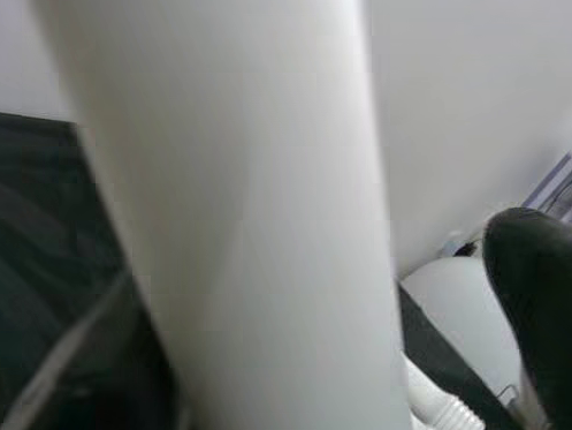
Prompt: What distance separates point (x=509, y=314) from the camera in millimetres? Answer in JSON.
Response: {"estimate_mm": 84}

Prompt: Estimate depth: point (x=199, y=276). In millimetres, please. Answer in JSON.
Response: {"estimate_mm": 62}

Prompt: How far would I have to move to get from point (x=509, y=314) to point (x=216, y=412) in a straight line in millimetres? Answer in JSON.
Response: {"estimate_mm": 55}

Prompt: I'd like the distance from the camera to point (x=559, y=304). In millimetres, please. Answer in JSON.
Response: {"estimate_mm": 69}

